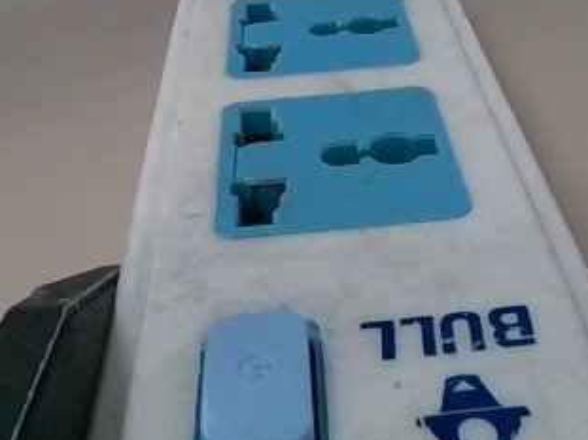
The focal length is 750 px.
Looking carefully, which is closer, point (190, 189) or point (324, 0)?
point (190, 189)

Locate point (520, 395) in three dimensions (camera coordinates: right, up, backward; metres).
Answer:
(0.021, -0.017, -0.071)

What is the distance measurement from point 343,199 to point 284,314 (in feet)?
0.077

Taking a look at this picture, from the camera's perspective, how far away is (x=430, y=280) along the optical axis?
0.272 feet

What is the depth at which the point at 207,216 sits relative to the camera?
96 mm

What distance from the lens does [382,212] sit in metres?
0.094

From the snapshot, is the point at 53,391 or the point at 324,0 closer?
the point at 53,391

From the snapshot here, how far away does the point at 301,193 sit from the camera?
0.321ft

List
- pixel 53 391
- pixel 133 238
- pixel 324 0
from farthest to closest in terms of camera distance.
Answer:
pixel 324 0, pixel 133 238, pixel 53 391

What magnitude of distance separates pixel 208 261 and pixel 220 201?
0.039ft

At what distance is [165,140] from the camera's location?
113mm

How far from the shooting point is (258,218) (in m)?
0.101

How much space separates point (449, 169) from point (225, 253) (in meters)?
0.033

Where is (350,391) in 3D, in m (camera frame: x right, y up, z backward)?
(0.006, -0.017, -0.073)

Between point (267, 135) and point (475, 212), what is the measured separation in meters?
0.039

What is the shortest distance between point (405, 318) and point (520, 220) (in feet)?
0.073

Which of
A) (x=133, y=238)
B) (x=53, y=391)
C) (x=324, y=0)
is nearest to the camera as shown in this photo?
(x=53, y=391)

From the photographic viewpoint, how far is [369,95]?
117 mm

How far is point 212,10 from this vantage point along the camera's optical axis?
0.484 feet

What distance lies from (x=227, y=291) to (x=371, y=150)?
34 mm

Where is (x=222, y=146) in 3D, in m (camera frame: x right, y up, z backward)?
(-0.010, 0.011, -0.109)

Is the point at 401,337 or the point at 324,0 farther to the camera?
the point at 324,0

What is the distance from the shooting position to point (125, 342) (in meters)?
0.081
